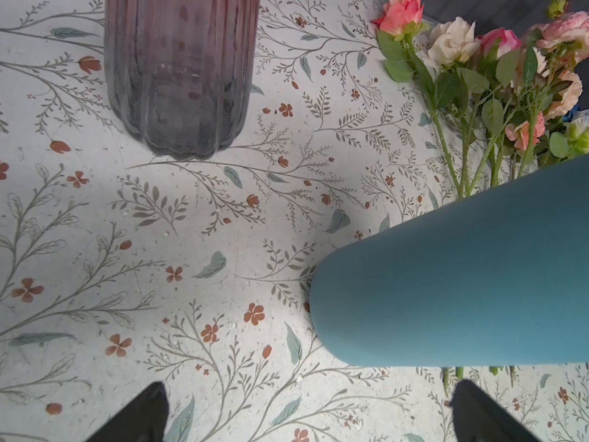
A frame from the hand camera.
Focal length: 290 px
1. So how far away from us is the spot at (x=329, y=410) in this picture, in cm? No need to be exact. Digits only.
23
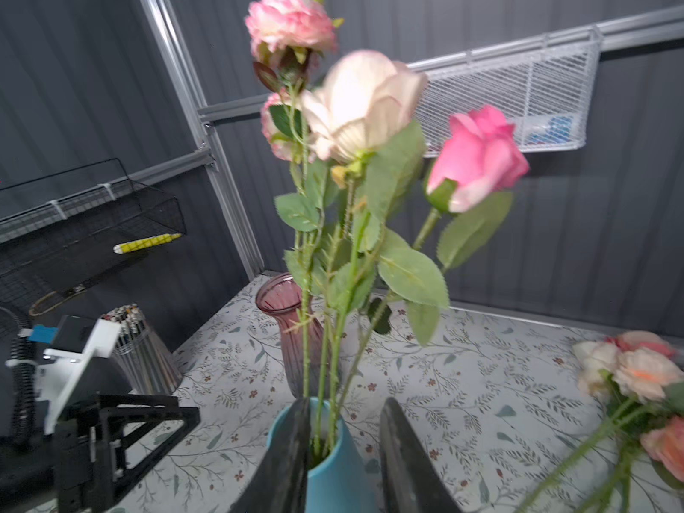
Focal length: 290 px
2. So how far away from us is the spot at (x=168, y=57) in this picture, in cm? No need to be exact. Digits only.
71
